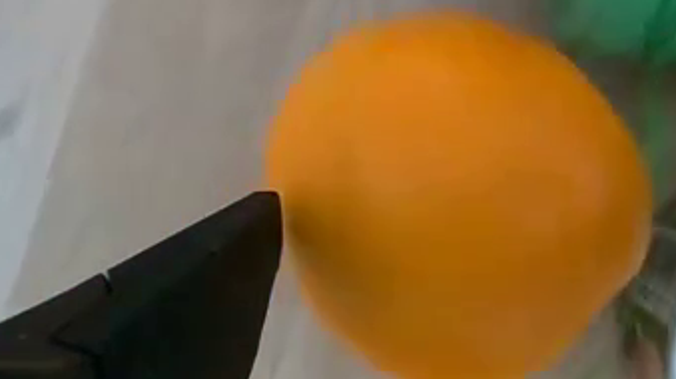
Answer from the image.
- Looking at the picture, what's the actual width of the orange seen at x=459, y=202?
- About 2.8 inches.
